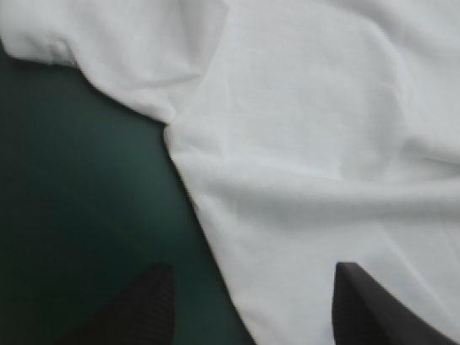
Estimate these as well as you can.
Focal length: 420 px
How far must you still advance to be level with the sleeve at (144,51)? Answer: 8.5 cm
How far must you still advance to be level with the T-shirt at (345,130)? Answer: 10.4 cm
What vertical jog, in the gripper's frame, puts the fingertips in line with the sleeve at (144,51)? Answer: 6.1 cm up
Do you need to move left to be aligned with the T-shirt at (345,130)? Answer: no
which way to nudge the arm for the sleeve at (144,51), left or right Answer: left
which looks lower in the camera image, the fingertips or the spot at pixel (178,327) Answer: the spot at pixel (178,327)
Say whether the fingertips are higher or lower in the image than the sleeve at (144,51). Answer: lower
